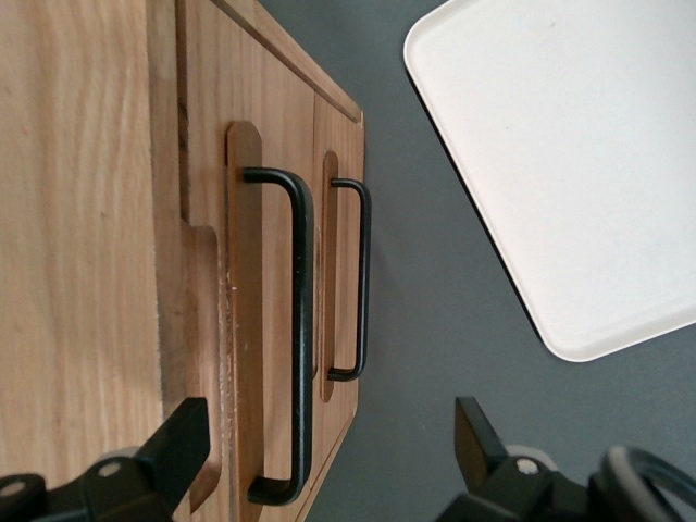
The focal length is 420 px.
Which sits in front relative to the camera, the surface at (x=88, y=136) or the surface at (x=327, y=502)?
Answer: The surface at (x=88, y=136), I think.
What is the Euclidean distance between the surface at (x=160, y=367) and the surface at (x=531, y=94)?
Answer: Roughly 40.7 cm in a straight line.
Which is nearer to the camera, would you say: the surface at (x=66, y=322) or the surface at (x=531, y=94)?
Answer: The surface at (x=66, y=322) is closer to the camera.
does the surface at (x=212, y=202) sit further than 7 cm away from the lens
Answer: Yes
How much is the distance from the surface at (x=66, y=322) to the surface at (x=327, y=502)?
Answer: Somewhere around 47.2 cm.
